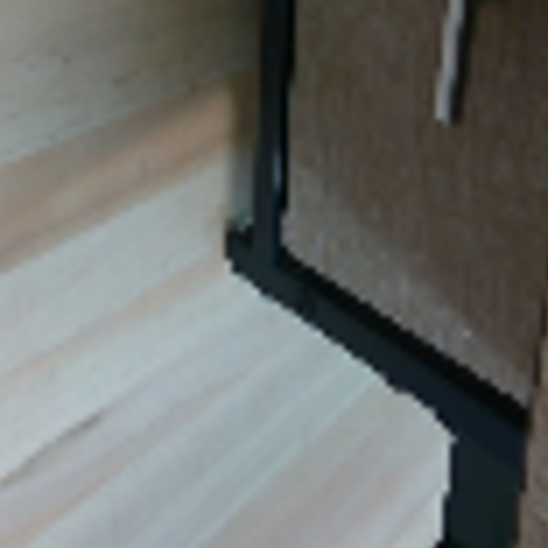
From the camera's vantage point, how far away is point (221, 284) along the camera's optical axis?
1.633ft

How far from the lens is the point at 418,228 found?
1.337ft

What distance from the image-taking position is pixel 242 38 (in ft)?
1.511

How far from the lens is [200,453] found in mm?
518

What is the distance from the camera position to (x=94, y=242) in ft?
1.339

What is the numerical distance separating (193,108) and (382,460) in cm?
35.8

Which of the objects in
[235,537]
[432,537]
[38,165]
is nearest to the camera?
[38,165]

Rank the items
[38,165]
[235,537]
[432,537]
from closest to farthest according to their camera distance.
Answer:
[38,165]
[235,537]
[432,537]

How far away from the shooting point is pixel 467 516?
916 millimetres

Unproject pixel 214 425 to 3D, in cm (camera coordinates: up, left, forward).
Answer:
(-6.8, 3.6, 52.4)

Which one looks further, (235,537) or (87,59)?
(235,537)

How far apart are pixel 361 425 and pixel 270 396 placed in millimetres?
135

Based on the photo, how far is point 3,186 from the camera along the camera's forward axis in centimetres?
35.8

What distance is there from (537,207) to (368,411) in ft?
1.104

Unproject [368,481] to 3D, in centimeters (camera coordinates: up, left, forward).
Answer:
(-12.6, -7.6, 71.5)

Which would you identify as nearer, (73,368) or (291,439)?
(73,368)

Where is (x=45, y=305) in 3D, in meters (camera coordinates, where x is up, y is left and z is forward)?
(-0.011, 0.105, 0.393)

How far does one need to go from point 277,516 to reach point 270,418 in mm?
66

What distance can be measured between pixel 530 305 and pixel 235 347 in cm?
19.6

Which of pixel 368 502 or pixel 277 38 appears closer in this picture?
pixel 277 38

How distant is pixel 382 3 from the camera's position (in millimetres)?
394

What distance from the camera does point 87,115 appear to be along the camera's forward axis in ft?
1.267
